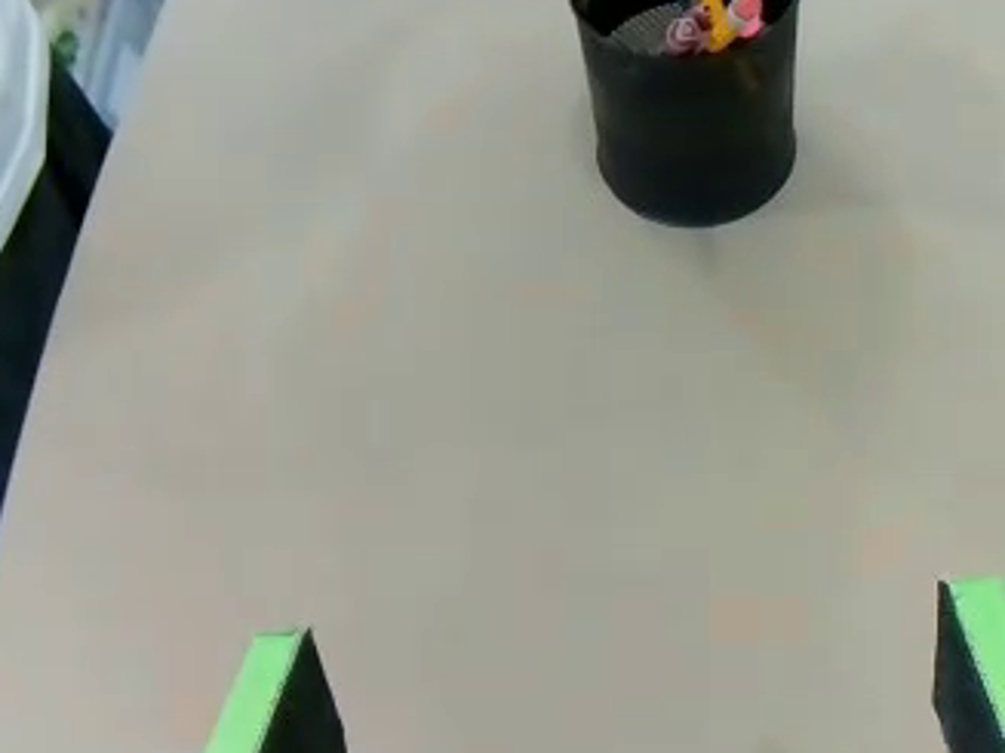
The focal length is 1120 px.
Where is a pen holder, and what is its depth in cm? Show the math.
Location: (696, 130)
Edge pixels: (589, 80), (794, 42)
Span in the image = √((794 - 589)² + (80 - 42)²) = 208 px
True span ≈ 7.2 cm
Distance from the camera = focal length × true span / span in the image = 1120 × 7.2 / 208 = 38.8 cm
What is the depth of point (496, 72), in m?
0.488
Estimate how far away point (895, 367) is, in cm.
40.3
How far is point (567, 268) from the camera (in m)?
0.437
